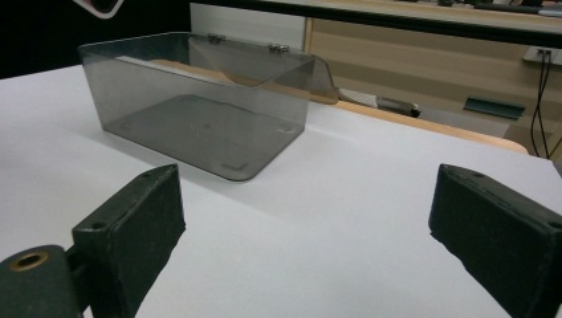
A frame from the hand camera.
Question: What's the camera depth reading for the box seen at column 199, row 100 (mm)? Answer in JSON.
Answer: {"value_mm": 254}

Question: So how far away from us is the spot at column 453, row 216 in this picture (mm)? Answer in JSON.
Answer: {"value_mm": 87}

Question: Range to the spot at column 199, row 113 (mm)? Answer in JSON.
Answer: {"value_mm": 262}

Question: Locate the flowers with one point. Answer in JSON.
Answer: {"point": null}

